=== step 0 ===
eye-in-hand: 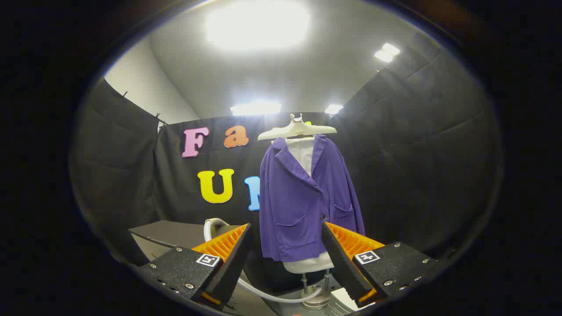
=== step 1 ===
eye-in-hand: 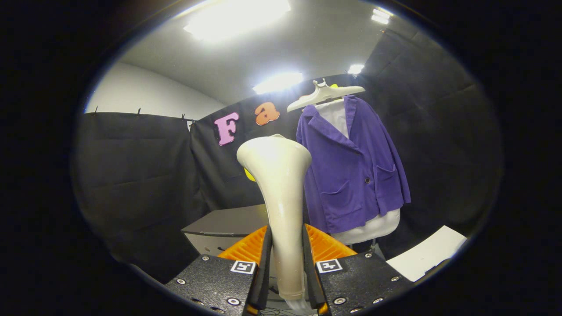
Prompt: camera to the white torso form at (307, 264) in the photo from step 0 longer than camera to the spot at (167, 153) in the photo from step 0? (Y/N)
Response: N

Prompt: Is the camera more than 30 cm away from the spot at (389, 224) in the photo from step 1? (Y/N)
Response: Y

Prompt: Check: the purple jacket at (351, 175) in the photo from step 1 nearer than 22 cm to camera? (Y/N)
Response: N

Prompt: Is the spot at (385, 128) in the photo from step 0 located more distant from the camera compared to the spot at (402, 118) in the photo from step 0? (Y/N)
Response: Y

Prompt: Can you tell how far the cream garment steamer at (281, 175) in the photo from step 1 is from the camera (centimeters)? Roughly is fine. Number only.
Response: 15

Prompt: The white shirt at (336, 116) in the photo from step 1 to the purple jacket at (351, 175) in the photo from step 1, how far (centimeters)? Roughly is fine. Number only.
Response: 28

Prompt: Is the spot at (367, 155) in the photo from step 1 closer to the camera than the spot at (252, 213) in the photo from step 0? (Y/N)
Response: Y

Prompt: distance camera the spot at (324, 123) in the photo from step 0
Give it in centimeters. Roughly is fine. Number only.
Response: 155

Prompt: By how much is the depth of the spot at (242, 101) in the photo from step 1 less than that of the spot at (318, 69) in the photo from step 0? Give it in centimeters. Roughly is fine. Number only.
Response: 59

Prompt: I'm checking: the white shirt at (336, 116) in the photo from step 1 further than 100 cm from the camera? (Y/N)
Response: N

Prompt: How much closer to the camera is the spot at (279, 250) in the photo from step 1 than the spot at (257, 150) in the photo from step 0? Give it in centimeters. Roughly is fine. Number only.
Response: 109

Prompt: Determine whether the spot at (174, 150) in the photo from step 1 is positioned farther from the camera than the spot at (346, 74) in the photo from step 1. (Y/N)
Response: N

